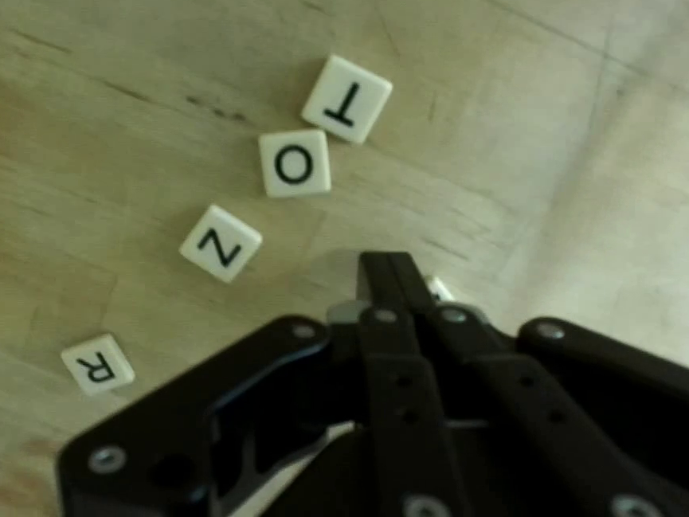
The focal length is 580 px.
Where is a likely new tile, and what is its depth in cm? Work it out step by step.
Location: (352, 92)
Opposite edges: (331, 132), (363, 68)
Size in pixels = √((363 - 331)² + (132 - 68)²) = 72 px
True size ≈ 1.9 cm
Distance from the camera = focal length × true size / size in pixels = 580 × 1.9 / 72 = 15.3 cm
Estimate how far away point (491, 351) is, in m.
0.109
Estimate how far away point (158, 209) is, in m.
0.177
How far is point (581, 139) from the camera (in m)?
0.161
